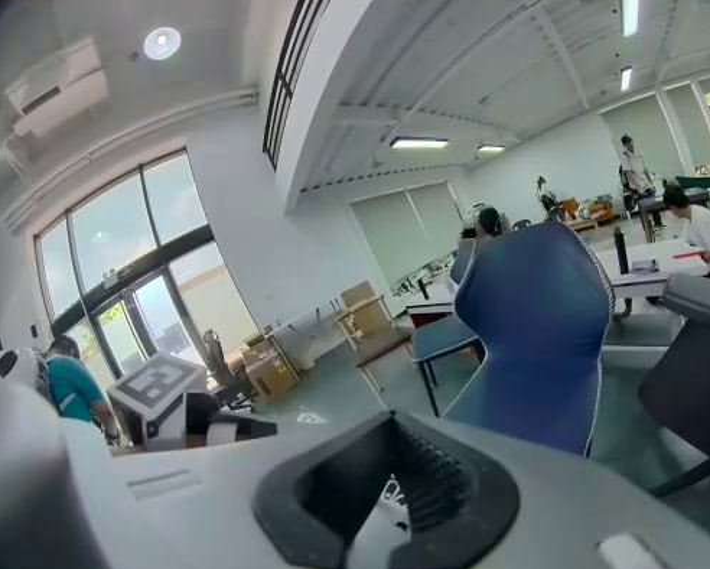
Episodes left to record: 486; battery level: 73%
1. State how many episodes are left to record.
There are 486 episodes left to record.
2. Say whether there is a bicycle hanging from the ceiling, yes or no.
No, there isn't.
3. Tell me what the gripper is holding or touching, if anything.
Nothing that can be seen.
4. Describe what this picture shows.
A tilted wide-angle view of a bright, white-walled workspace with chairs, tables, cardboard boxes, large windows and several people, seen past a pale device with a dark opening.
5. What is the depth value of the chair located at column 541, row 334? No need to be exact.
Around 44 centimeters
6. Estimate the distance from the camera to the surface at column 562, row 256. No need to be exact.
Around 38 centimeters
7. What's the z-distance of the surface at column 488, row 122 from the camera? No need to be exact.
Around 315 centimeters
8. What's the as-the-crow-flies distance from the chair located at column 541, row 334 to the surface at column 201, row 355? No need to be exact.
Around 401 centimeters
